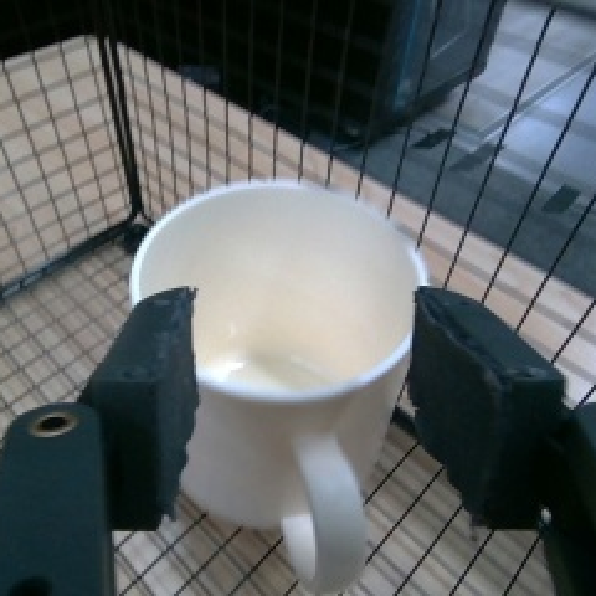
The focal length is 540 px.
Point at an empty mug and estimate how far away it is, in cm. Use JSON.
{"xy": [281, 284], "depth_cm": 20.0}
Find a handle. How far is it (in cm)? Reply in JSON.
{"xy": [326, 515], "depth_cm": 12.0}
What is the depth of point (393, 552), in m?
0.190
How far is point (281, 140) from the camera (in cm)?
37.7
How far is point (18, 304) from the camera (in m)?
0.266
